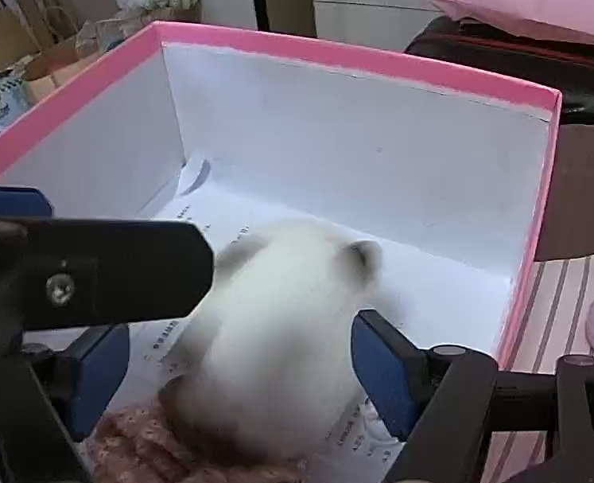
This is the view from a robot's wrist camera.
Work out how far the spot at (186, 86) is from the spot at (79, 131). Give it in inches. 2.8 inches
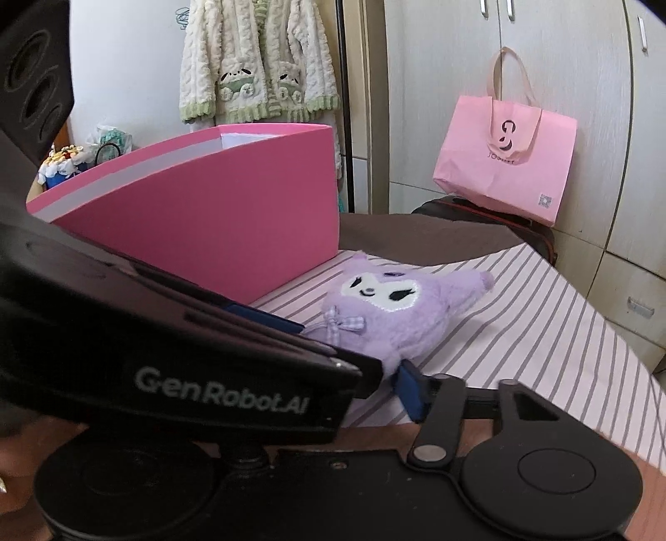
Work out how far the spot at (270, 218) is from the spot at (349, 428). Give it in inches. 5.5 inches
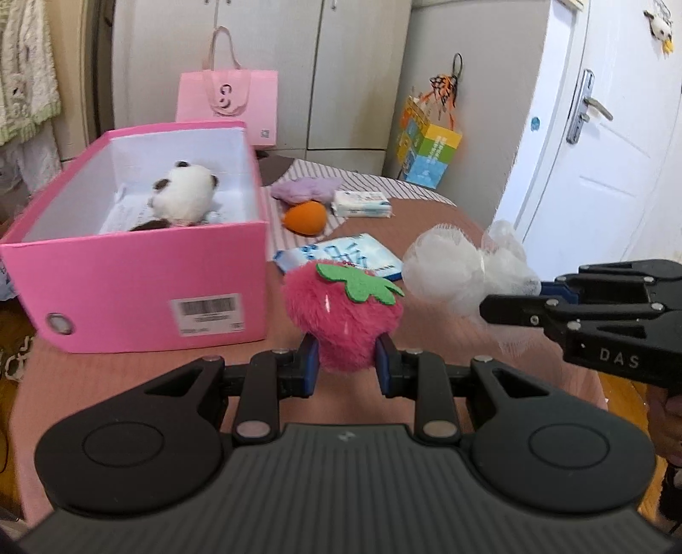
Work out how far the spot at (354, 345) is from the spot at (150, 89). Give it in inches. 42.5 inches
